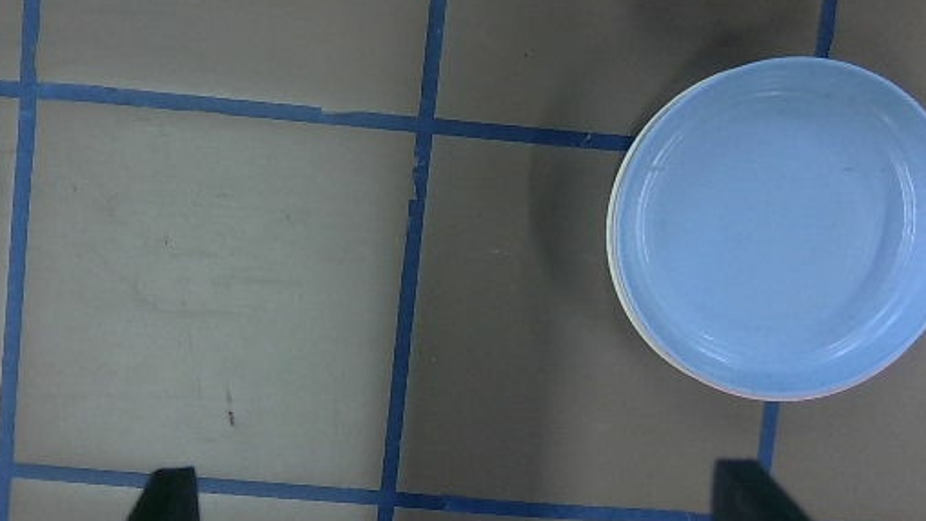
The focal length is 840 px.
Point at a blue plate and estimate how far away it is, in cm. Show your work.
Position in the image: (785, 224)
Edge pixels: (784, 58), (784, 398)
Size in the image = 398 − 58 = 340 px
Real size ≈ 20.3 cm
Distance from the camera = focal length × real size / size in the image = 840 × 20.3 / 340 = 50.2 cm
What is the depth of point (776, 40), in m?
0.520
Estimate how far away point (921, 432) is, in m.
0.545
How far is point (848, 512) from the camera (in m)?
0.548
